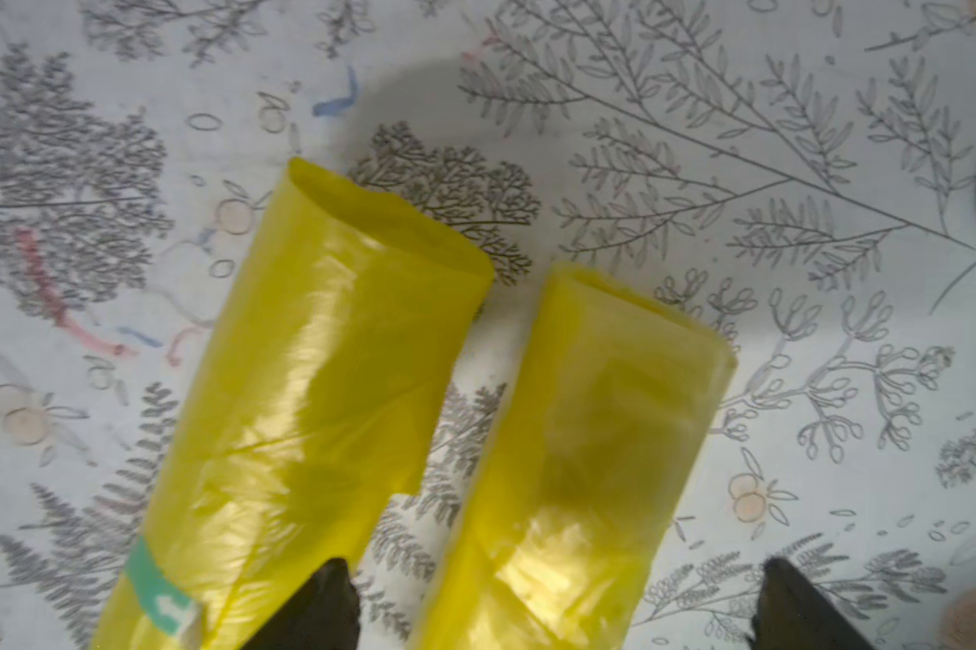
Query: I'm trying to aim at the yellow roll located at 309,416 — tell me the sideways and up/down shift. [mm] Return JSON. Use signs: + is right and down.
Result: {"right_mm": -49, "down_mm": -21}
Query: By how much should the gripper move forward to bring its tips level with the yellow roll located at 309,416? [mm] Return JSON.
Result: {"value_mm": 18}
